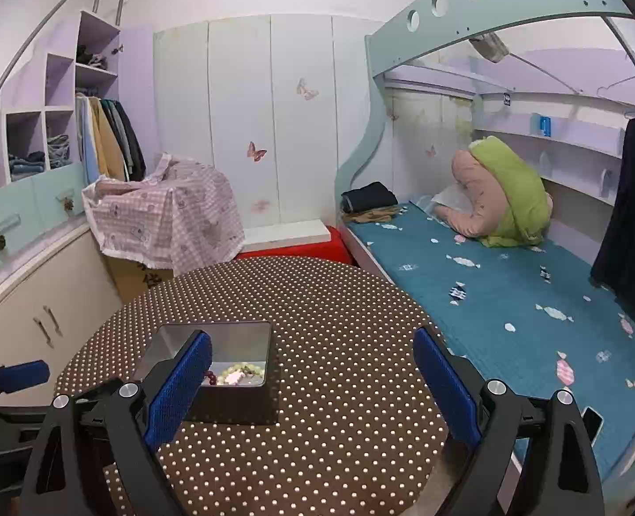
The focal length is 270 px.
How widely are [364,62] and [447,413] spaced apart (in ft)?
6.375

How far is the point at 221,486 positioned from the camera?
17.1 cm

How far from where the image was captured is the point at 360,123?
1.633 meters

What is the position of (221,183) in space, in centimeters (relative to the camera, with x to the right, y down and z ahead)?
(-54.5, -42.4, 144.6)

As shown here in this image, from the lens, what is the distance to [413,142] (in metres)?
1.721

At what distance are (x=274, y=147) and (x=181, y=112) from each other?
0.662 metres

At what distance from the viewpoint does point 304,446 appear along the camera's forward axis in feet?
0.711

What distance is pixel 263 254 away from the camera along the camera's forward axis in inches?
60.45

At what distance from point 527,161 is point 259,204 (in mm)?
1780

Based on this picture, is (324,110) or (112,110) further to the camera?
(324,110)

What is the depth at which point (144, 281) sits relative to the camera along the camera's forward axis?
106.2cm

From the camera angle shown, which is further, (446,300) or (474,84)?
(474,84)

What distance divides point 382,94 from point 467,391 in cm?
190.4

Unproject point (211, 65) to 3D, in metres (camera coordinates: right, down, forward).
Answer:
(-0.651, -1.205, 1.300)

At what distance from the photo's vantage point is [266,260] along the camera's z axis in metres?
0.594

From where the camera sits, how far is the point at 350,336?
0.362 metres

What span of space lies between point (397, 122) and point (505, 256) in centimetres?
112.5

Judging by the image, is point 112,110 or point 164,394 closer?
point 164,394

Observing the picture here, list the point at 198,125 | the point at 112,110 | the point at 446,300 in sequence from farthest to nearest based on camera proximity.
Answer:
1. the point at 198,125
2. the point at 112,110
3. the point at 446,300

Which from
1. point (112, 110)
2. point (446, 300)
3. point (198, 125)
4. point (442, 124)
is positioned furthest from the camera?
point (442, 124)

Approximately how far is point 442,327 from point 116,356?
0.827 metres

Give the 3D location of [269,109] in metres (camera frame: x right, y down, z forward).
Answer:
(-0.295, -0.926, 1.506)

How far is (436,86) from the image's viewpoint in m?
1.533
